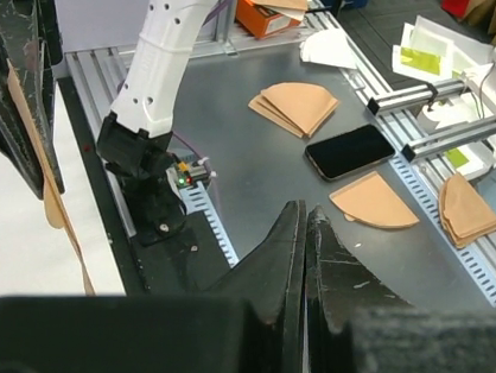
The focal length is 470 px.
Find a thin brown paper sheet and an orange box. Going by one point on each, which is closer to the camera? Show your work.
Thin brown paper sheet: at (368, 201), depth: about 78.8 cm
Orange box: at (256, 19), depth: about 95.9 cm
Compare the depths: 78.8 < 95.9
Closer: thin brown paper sheet
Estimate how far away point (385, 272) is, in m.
0.71
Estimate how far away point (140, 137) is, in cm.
57.1
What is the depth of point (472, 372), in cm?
3.1
